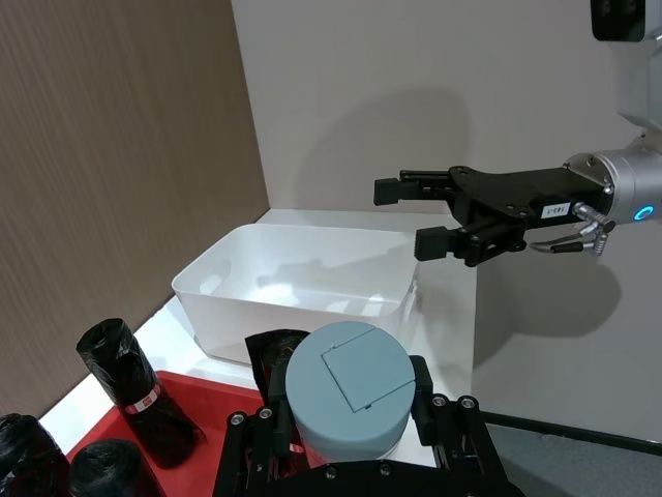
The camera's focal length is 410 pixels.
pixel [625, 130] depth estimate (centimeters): 72
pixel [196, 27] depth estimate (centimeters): 71
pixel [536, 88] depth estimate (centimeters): 73
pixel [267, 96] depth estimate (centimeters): 88
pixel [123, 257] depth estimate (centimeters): 60
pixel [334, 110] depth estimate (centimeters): 85
